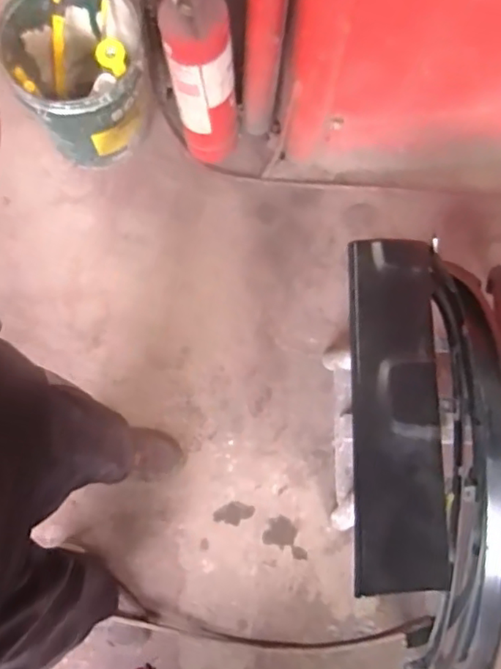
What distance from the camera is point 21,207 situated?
4.790 feet

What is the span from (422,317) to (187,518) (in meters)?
0.648

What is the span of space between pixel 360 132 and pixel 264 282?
1.291 ft

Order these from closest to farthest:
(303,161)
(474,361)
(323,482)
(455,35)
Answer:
(474,361)
(455,35)
(323,482)
(303,161)

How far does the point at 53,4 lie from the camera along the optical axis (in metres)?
1.282

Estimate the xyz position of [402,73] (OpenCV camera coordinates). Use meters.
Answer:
(0.292, -0.505, 1.197)

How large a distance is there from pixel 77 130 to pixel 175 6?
14.08 inches

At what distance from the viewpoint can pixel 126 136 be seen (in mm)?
1376

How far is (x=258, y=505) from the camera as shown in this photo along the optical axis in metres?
1.270

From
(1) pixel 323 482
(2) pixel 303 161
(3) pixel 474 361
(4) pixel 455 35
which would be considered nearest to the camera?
(3) pixel 474 361

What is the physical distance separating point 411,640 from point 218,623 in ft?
1.260

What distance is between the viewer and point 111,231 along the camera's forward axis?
56.93 inches

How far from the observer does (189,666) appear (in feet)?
3.810

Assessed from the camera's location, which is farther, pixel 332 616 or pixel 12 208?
pixel 12 208

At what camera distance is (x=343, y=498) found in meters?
1.186

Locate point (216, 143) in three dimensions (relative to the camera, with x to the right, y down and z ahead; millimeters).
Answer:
(-86, -453, 1427)

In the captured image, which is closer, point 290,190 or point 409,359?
point 409,359

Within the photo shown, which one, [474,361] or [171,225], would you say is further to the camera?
[171,225]

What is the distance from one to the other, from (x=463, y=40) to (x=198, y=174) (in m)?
0.628

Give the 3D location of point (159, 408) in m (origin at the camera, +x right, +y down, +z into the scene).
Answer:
(-0.213, 0.174, 1.337)

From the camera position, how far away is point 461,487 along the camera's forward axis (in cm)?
94.1

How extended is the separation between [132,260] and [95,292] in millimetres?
118

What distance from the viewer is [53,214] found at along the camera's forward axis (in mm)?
1459
